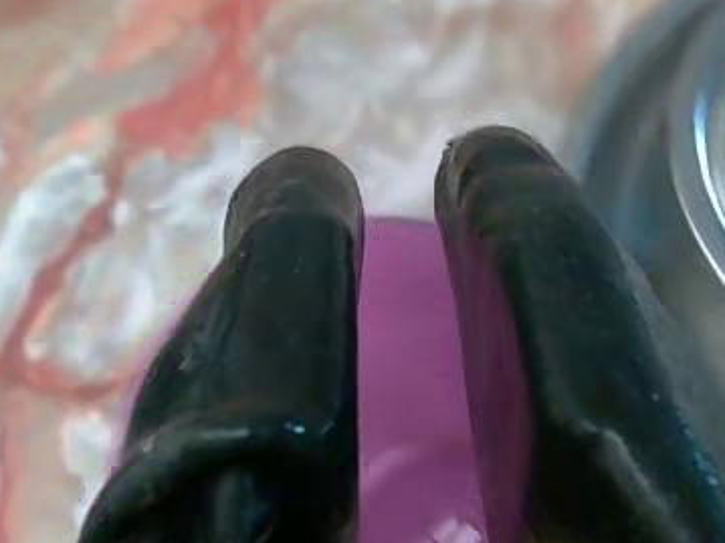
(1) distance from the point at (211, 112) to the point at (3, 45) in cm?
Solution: 14.7
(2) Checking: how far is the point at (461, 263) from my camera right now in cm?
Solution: 8.3
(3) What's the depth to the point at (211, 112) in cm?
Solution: 30.3
